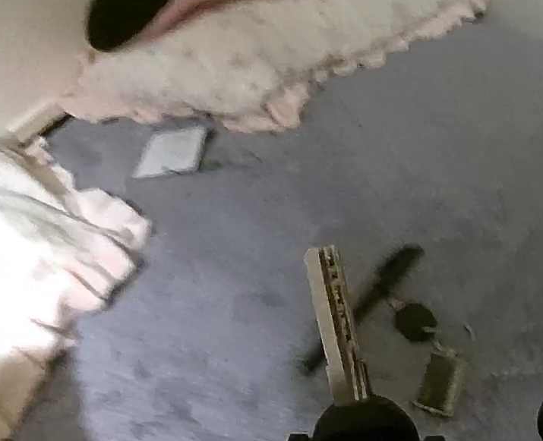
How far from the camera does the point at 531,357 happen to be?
27.5 cm

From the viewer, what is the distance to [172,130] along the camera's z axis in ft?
1.907

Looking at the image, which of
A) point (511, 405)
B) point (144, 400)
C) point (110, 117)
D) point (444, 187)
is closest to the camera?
point (511, 405)

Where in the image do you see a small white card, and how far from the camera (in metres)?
(172,153), 0.535 metres

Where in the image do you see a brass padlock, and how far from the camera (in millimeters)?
(439, 385), 274 millimeters

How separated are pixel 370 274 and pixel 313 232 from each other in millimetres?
68

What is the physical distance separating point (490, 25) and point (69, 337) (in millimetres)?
823

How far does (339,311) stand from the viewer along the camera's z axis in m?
0.137

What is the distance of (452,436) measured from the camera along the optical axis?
0.246m

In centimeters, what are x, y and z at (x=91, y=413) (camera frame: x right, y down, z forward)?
(-14.1, 13.4, 31.1)

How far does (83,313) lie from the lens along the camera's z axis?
1.253ft

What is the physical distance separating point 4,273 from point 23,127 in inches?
15.95

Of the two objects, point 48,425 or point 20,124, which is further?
point 20,124

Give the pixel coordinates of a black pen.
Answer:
(365, 305)

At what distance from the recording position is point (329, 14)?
25.35 inches

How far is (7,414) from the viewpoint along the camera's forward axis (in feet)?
1.040

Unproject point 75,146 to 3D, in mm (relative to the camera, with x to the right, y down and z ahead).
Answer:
(-270, -112, 601)

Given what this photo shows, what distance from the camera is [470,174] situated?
43.0cm

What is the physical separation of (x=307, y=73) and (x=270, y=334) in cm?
38.8

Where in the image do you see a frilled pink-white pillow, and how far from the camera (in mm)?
(297, 32), 604 mm
